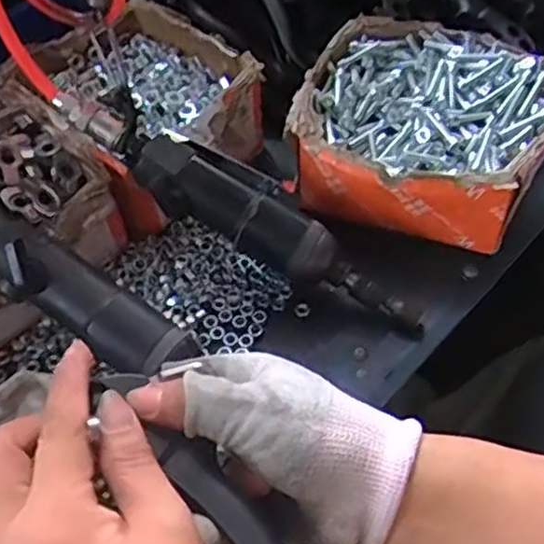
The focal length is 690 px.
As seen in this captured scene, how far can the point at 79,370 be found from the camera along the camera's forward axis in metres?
0.291

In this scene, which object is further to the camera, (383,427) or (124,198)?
(124,198)

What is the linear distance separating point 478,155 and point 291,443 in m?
0.255

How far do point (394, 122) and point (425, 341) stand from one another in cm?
15.4

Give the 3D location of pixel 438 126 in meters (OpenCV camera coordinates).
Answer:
(0.112, -0.098, 0.465)

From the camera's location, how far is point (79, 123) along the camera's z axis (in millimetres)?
439

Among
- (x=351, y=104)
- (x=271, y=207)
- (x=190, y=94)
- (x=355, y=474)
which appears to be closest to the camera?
(x=355, y=474)

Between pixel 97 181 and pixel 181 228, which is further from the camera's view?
pixel 181 228

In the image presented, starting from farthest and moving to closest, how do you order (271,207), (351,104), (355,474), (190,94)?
(190,94)
(351,104)
(271,207)
(355,474)

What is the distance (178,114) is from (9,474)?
13.02 inches

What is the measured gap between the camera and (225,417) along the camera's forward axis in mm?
284

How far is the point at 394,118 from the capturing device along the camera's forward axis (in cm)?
48.0

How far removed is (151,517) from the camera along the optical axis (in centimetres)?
25.6

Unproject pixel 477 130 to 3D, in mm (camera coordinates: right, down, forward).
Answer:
(139, -96, 466)

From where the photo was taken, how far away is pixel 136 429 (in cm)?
28.4

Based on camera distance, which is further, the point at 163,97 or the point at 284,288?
the point at 163,97

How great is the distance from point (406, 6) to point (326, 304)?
274 mm

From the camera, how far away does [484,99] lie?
478 millimetres

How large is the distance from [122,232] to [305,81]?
6.49 inches

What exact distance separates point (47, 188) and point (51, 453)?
0.214m

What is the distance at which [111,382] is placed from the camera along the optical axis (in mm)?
307

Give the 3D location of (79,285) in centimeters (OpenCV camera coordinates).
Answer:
(-10.9, 0.7, 39.0)

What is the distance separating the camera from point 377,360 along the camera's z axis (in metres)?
0.437
